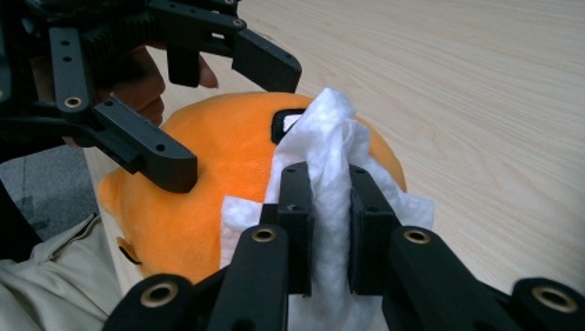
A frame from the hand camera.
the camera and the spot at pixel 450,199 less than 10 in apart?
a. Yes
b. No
a.

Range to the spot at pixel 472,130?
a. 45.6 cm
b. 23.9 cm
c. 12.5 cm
b.

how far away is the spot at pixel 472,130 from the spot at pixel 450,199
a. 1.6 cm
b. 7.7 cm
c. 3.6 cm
b.

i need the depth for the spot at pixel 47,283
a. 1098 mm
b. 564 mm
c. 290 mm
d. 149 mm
c.

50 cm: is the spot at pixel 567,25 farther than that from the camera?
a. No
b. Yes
a.

